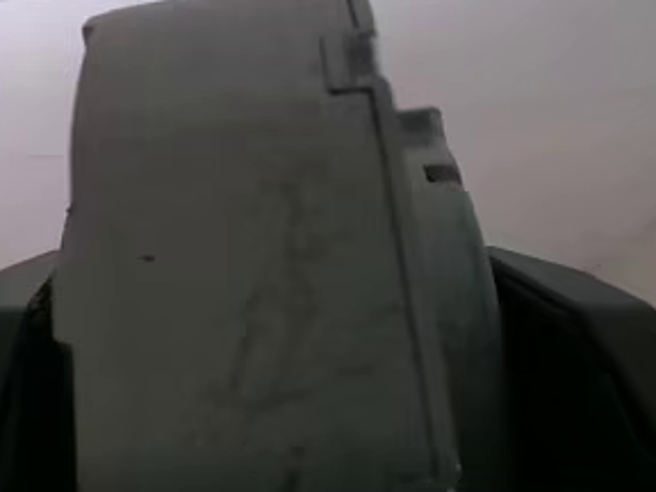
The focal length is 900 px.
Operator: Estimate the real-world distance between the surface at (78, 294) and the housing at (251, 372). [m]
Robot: 0.016 m
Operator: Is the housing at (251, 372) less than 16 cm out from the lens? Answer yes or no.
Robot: yes
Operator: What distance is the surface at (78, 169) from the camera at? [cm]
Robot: 8.2 cm
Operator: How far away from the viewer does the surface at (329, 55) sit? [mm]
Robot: 89 mm
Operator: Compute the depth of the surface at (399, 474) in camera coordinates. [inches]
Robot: 2.8 in
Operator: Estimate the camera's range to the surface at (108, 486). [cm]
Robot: 7.0 cm
